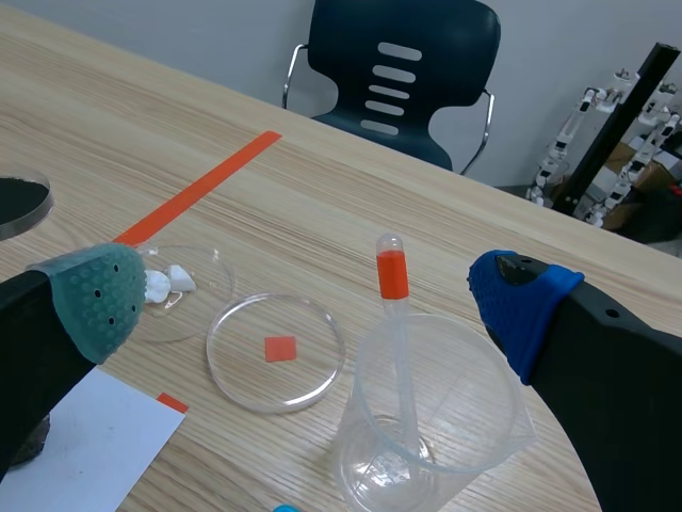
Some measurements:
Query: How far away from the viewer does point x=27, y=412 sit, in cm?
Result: About 7.7 centimetres.
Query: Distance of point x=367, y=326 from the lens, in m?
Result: About 0.316 metres.
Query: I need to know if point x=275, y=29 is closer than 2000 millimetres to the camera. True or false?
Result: True.
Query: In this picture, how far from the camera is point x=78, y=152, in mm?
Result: About 396 millimetres.
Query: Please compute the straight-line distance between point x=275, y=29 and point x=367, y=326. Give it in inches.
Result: About 39.9 inches.
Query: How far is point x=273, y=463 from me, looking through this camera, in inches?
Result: About 9.2 inches.
